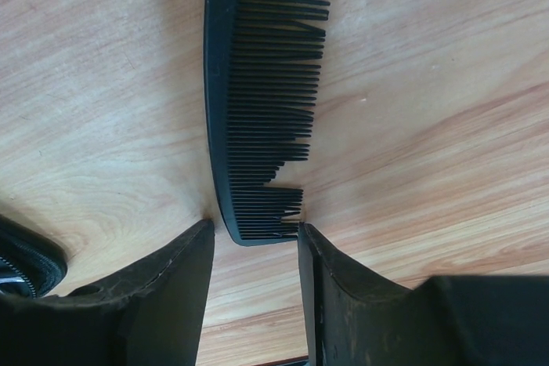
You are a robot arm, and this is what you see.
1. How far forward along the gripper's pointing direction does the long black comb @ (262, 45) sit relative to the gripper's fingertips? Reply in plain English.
Around 1.3cm forward.
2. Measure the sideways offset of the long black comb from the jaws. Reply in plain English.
It's 0.4cm right.
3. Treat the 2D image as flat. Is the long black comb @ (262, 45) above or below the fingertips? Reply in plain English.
In the 2D image, the long black comb @ (262, 45) is above the fingertips.
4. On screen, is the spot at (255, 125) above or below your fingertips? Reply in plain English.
The spot at (255, 125) appears above the fingertips in the 2D image.
